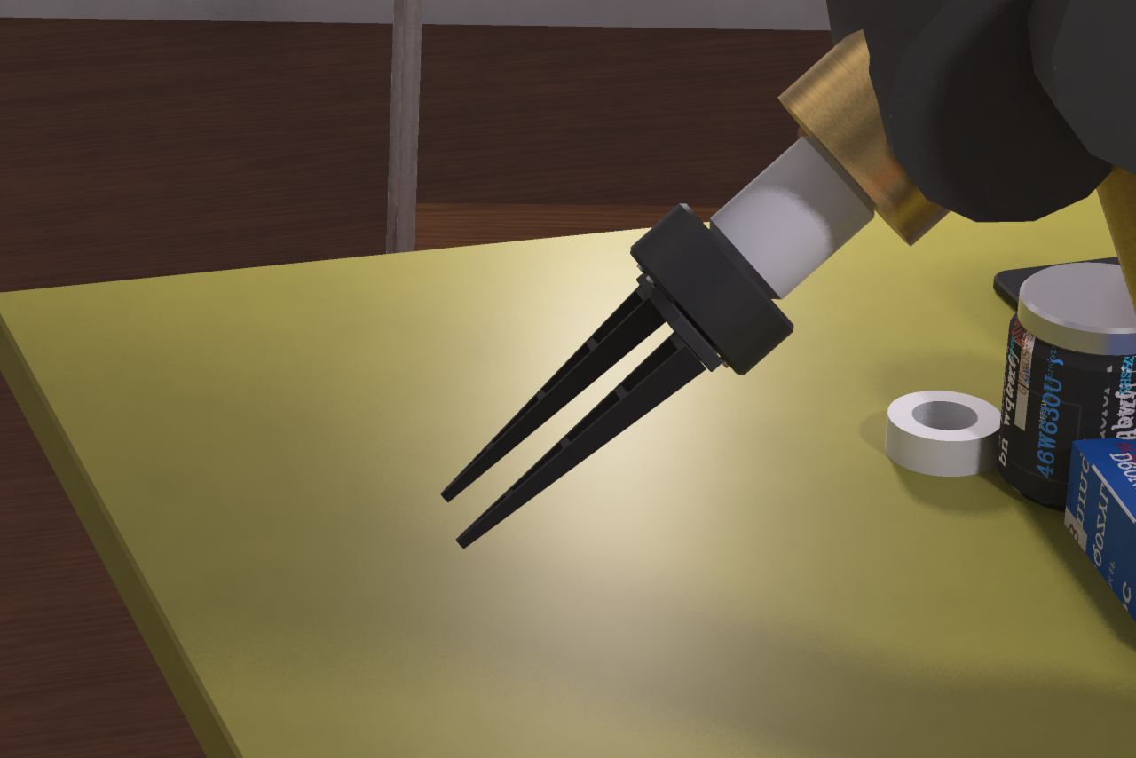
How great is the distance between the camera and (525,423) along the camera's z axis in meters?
1.86

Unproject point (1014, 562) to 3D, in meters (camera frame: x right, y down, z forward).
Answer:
(0.207, 0.085, 2.215)

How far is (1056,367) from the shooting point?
222.9cm

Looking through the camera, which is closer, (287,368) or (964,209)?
(964,209)

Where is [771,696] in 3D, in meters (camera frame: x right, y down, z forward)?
(0.089, 0.139, 2.091)

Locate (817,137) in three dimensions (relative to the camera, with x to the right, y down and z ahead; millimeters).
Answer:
(93, -90, 1778)

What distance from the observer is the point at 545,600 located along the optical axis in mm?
2162

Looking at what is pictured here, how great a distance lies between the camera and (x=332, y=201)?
4.85 meters

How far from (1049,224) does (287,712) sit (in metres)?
0.67

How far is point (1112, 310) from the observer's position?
2.24 meters

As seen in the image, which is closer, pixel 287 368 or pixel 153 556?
pixel 153 556

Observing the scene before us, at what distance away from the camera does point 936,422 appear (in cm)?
232.8

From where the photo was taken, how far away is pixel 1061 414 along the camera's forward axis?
88.07 inches

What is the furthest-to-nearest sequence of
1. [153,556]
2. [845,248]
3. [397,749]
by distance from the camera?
[845,248], [153,556], [397,749]

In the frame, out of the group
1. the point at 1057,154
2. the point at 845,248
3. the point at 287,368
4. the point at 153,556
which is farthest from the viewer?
the point at 845,248

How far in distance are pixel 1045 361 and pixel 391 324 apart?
14.32 inches

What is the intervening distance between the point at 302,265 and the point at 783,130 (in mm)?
2625

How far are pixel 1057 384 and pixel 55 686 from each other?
183.7 cm

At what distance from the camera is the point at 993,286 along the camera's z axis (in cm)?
248.7

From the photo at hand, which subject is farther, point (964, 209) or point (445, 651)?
point (445, 651)

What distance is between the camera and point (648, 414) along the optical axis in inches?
92.06

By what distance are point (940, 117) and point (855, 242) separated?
0.78 m

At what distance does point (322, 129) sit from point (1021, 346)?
282.6cm
